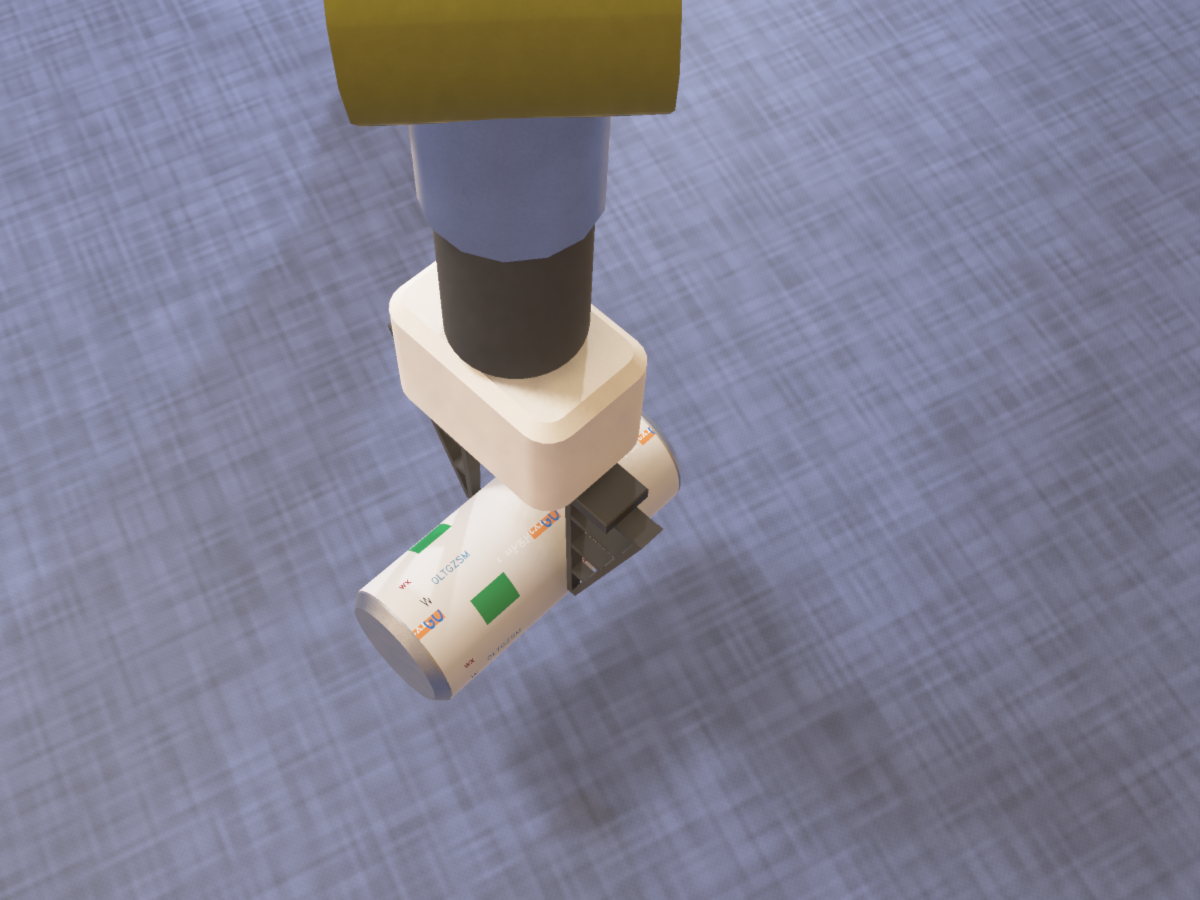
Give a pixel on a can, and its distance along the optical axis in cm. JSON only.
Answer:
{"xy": [486, 577], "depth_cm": 49.1}

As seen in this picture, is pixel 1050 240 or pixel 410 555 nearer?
pixel 410 555

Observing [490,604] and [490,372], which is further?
[490,604]

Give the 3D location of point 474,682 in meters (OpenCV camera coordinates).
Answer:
(-0.057, 0.106, 0.608)

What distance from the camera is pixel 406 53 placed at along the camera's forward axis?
0.27m

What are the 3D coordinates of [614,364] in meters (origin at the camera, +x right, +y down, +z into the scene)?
(0.004, -0.025, 0.397)

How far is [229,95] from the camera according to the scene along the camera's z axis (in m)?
0.77

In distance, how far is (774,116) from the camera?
0.76m

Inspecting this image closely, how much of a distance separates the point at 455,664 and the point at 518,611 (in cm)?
3.1

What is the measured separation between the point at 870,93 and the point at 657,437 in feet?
1.11

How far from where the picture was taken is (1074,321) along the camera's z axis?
0.69m

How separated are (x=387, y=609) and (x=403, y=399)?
212 millimetres

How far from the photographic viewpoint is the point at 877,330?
0.69 m

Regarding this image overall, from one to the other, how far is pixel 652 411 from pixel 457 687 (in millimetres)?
222

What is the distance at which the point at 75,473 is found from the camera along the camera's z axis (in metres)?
0.66

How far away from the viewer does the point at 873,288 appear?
705mm

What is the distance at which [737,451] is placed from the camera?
661 millimetres

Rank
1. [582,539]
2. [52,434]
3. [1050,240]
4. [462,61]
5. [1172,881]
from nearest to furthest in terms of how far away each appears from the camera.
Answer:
[462,61] → [582,539] → [1172,881] → [52,434] → [1050,240]
